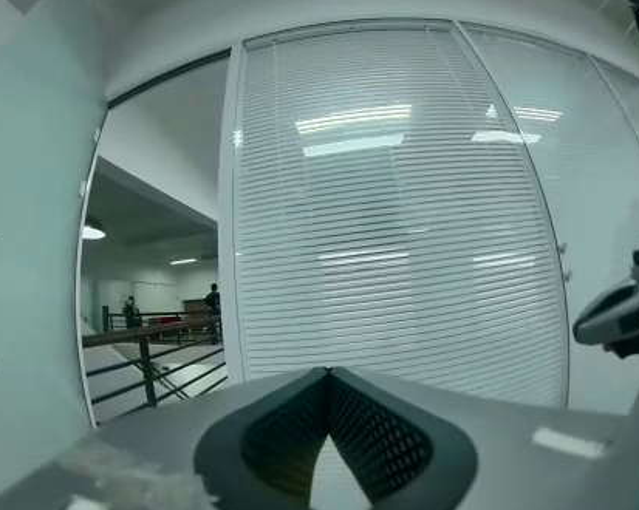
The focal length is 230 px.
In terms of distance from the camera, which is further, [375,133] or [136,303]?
[136,303]

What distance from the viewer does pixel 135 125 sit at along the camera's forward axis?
1.436 meters

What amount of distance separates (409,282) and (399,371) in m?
0.260

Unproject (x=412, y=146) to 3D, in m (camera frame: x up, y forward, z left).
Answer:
(0.365, 0.708, -0.313)

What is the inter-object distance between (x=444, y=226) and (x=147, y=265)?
5.104 m

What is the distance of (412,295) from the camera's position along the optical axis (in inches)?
25.33

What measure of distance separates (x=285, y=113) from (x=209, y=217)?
7.041 ft

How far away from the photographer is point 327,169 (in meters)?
0.722

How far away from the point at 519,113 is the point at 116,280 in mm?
6089

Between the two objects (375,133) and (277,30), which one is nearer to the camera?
(375,133)

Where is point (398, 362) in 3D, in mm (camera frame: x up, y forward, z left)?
(-308, 619, -224)

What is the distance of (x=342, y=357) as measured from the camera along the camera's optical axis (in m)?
0.635

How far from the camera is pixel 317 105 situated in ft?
2.503

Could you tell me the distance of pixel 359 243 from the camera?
2.227 ft

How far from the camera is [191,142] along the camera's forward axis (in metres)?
2.192

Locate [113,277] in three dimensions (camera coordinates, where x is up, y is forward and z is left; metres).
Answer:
(-0.512, 3.942, 4.294)

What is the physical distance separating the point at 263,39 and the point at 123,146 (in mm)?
1330

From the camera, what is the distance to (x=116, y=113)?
1223mm

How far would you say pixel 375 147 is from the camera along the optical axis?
2.360 feet

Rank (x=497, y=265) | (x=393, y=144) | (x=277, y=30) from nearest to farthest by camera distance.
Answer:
(x=497, y=265), (x=393, y=144), (x=277, y=30)

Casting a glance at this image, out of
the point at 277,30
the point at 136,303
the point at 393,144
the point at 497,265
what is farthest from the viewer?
the point at 136,303

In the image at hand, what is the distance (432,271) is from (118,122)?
86.01 inches

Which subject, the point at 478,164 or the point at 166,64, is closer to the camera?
the point at 478,164
